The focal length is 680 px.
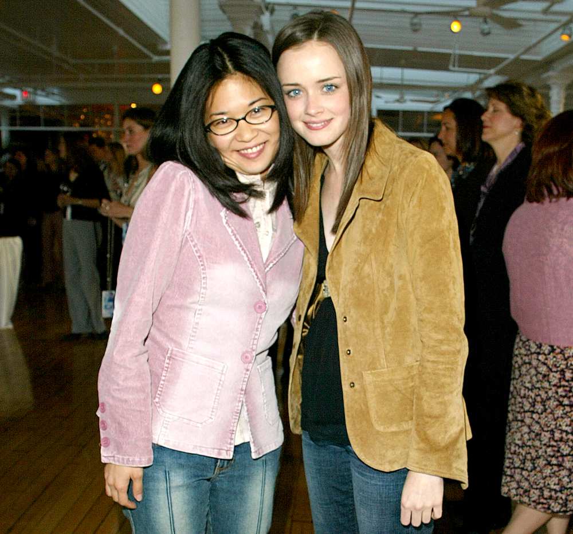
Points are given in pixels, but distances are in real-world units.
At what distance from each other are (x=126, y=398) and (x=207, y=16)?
1110 centimetres

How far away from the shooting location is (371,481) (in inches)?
59.9

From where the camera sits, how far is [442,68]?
13766 millimetres

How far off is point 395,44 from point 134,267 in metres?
11.4

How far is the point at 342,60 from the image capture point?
4.88ft

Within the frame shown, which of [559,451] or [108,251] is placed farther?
[108,251]

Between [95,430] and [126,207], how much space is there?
5.14 feet

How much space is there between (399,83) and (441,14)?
7.59m

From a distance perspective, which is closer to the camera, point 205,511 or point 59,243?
point 205,511

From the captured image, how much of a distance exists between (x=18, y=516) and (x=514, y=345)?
238cm

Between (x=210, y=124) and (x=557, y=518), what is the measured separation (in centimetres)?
209

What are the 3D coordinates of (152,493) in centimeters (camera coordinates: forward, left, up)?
(146, 29, -49)

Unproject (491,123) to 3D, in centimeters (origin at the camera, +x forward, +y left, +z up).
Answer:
(320, -97, 68)

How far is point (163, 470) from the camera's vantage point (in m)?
1.46

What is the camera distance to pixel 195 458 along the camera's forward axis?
1.49 m

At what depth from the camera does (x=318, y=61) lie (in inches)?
58.6

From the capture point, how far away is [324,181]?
1.74 m

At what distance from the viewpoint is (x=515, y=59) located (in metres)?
12.8

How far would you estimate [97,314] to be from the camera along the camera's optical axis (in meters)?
6.43

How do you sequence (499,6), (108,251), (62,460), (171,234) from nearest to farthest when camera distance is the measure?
1. (171,234)
2. (62,460)
3. (108,251)
4. (499,6)

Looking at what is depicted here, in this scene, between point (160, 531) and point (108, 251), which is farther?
point (108, 251)

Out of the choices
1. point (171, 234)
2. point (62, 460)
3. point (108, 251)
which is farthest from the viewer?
point (108, 251)

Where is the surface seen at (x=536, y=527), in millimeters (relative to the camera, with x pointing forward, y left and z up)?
(2594, -955, -999)
